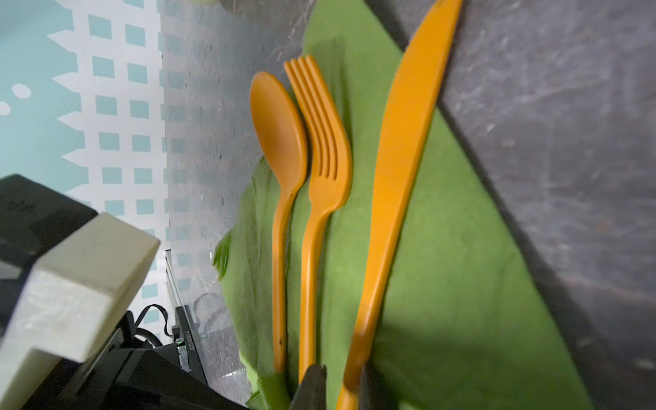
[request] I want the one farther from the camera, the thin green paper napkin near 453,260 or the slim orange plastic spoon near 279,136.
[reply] the slim orange plastic spoon
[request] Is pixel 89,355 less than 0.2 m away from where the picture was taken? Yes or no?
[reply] yes
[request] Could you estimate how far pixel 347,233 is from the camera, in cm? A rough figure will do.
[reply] 10 cm
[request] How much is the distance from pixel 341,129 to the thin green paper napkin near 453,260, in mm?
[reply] 52 mm
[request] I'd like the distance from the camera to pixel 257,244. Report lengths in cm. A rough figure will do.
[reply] 17 cm
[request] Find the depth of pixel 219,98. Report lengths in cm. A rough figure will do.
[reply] 24 cm
